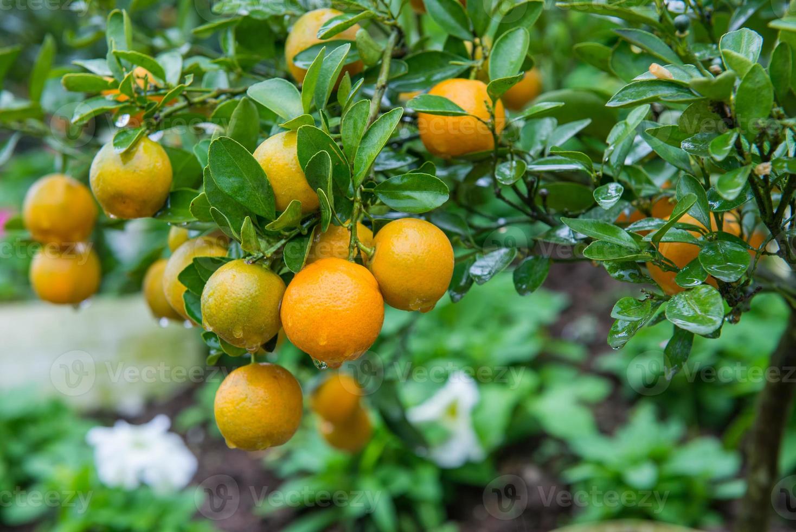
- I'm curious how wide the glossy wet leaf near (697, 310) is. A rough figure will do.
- In reality, the glossy wet leaf near (697, 310) is 2 centimetres wide.
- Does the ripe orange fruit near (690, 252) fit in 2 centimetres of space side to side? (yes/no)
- no
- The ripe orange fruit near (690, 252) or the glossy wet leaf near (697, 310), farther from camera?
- Of the ripe orange fruit near (690, 252) and the glossy wet leaf near (697, 310), the more remote from the camera is the ripe orange fruit.
